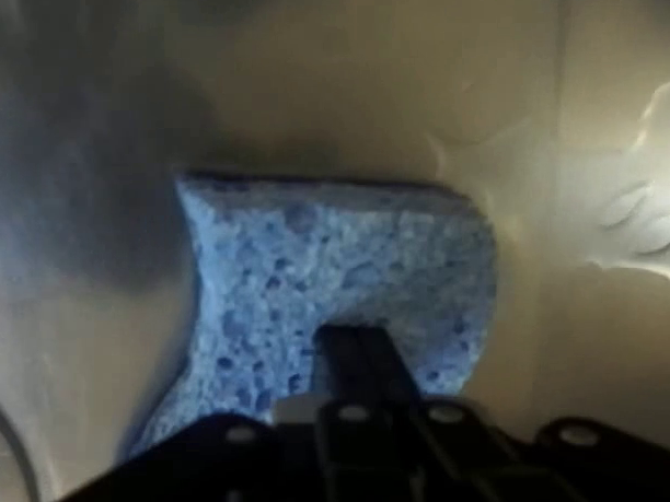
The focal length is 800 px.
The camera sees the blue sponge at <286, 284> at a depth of 6.5 inches.
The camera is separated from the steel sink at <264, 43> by 6.2 inches.
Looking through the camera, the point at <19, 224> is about 6.0 inches away.
